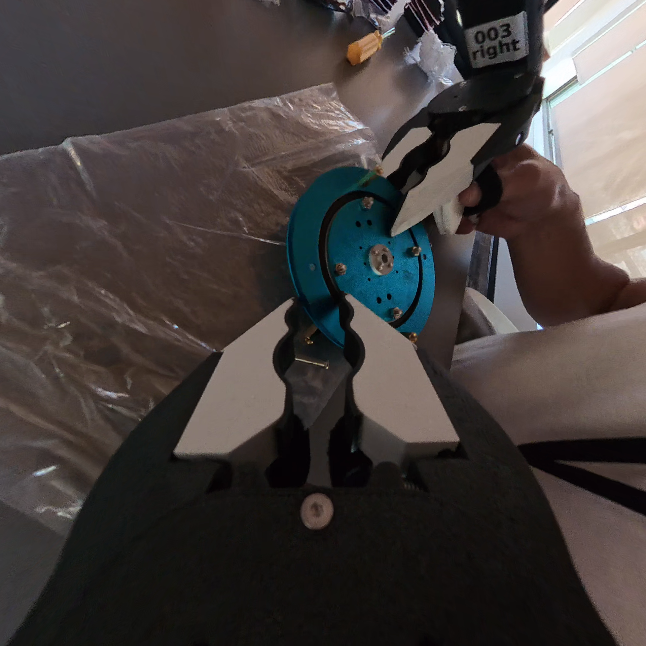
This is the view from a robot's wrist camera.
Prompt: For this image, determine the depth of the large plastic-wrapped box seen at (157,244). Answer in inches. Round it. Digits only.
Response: 5

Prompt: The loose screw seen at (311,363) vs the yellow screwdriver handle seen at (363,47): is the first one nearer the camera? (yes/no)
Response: yes

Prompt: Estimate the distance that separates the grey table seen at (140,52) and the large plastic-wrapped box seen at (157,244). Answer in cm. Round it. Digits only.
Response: 11

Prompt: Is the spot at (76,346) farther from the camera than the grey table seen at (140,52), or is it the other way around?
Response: grey table seen at (140,52)

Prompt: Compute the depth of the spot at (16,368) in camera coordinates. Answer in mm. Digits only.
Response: 95

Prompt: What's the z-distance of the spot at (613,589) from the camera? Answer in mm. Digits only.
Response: 162

